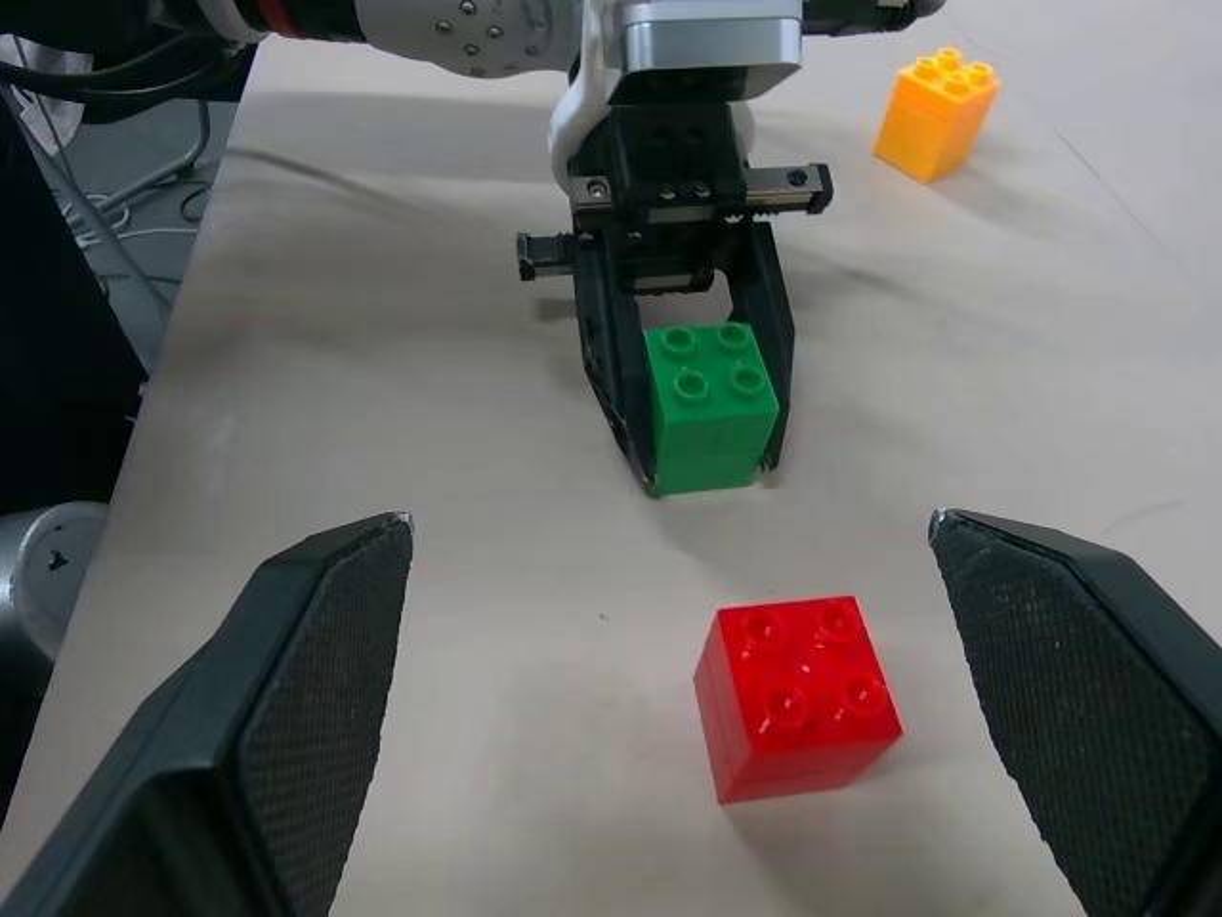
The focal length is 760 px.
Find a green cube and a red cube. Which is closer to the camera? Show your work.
Green cube: pixel (715, 400), depth: about 19.5 cm
Red cube: pixel (799, 715), depth: about 14.7 cm
Compare the depths: 14.7 < 19.5
Closer: red cube
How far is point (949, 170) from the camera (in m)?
0.328
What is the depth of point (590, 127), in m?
0.209
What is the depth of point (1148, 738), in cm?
6.4
